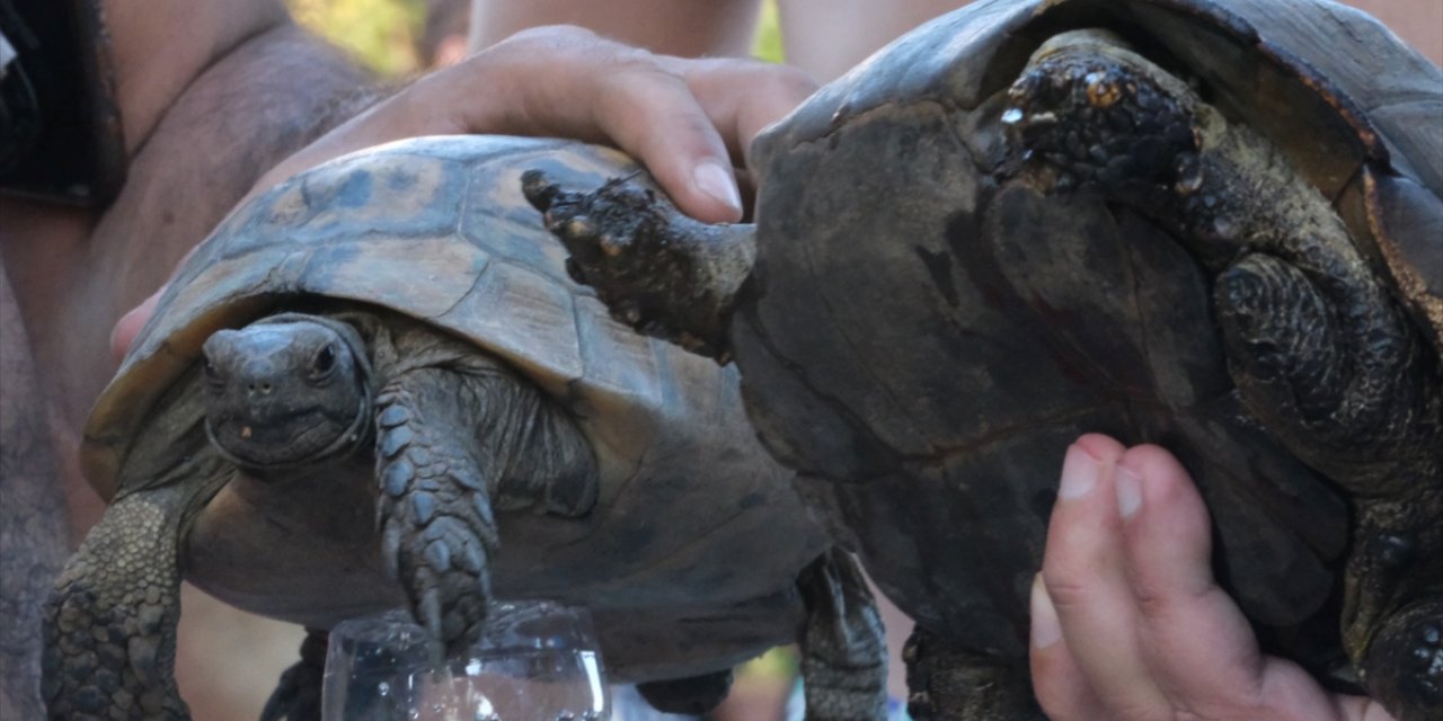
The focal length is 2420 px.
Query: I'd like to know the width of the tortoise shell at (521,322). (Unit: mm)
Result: approx. 160 mm
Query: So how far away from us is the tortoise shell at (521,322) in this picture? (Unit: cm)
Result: approx. 55.9 cm
